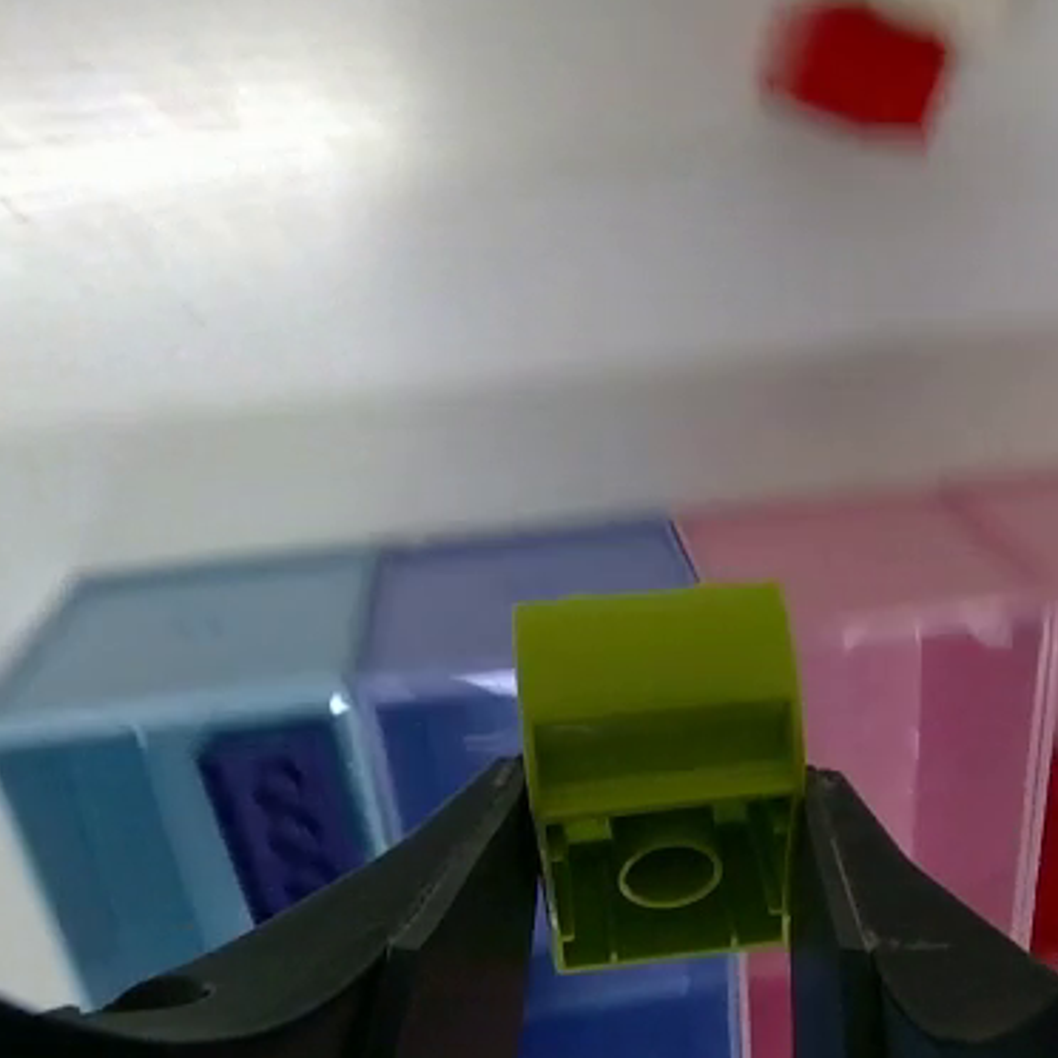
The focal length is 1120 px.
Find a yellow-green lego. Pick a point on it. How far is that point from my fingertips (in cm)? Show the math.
Where the fingertips would meet: pixel (648, 792), depth: about 14.9 cm
Yellow-green lego: pixel (658, 698), depth: about 13.1 cm
Ahead = object depth - fingertip depth = 13.1 - 14.9 = -1.8 cm
Right of the fingertips: about 0.2 cm
Down from the fingertips: about -1.3 cm
Total distance = sqrt(ahead^2 + right^2 + down^2) = sqrt((-1.8)^2 + 0.2^2 + (-1.3)^2) = 2.2 cm
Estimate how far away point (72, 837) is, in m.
0.25
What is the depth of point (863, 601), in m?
0.23
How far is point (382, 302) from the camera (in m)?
0.26
